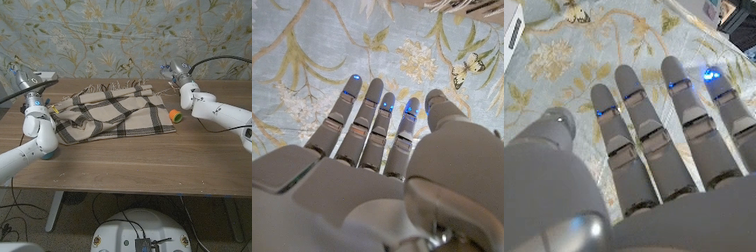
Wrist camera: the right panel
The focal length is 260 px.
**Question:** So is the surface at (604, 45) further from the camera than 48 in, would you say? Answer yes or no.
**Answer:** No.

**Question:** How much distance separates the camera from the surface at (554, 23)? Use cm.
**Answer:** Approximately 53.3 cm.

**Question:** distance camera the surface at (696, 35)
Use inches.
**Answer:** The depth is 23.5 in.

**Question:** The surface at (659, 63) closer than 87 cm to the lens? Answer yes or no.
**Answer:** Yes.

